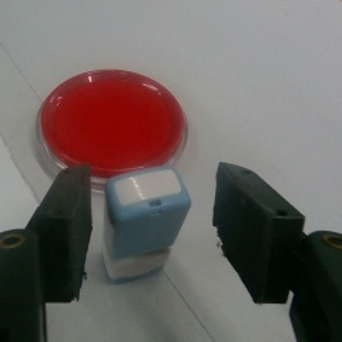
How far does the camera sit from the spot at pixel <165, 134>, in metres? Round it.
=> Roughly 0.16 metres.
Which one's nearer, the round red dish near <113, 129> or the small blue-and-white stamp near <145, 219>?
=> The small blue-and-white stamp.
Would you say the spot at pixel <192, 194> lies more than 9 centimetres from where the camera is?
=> Yes.
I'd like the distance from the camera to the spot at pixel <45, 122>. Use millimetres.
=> Roughly 153 millimetres.
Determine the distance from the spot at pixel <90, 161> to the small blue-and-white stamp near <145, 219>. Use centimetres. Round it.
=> Roughly 7 centimetres.
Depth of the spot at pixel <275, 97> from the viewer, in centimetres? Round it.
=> Roughly 22 centimetres.
